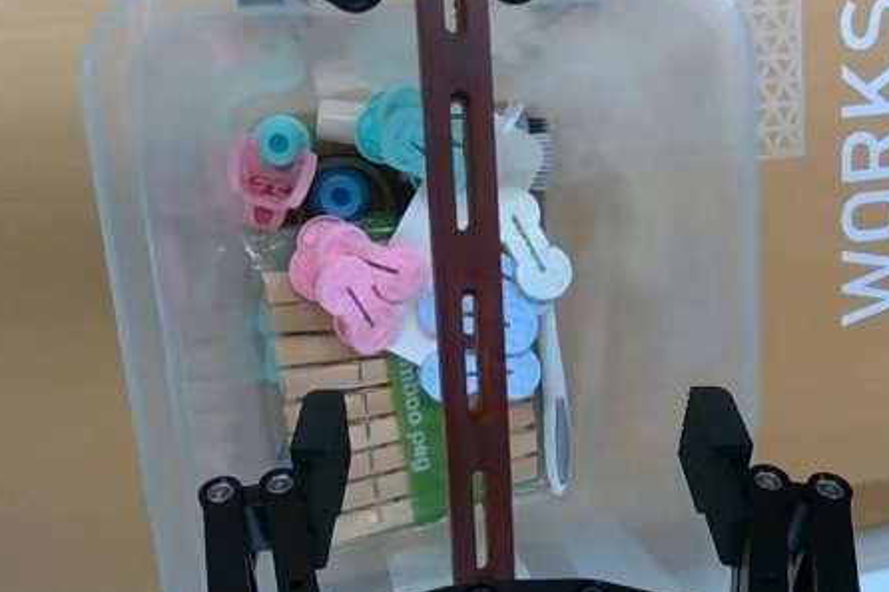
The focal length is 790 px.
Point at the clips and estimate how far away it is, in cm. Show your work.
Pixel: (357, 272)
Edge pixels: (293, 255), (400, 309)
Size in the image = √((400 − 293)² + (309 − 255)²) = 120 px
Actual size ≈ 5.2 cm
Depth = focal length × actual size ÷ size in the image = 790 × 5.2 ÷ 120 = 34.2 cm
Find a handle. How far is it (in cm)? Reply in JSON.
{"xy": [555, 401], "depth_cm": 39.3}
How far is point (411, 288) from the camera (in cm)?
34.7
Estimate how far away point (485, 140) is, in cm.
20.5
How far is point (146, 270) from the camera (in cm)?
22.0
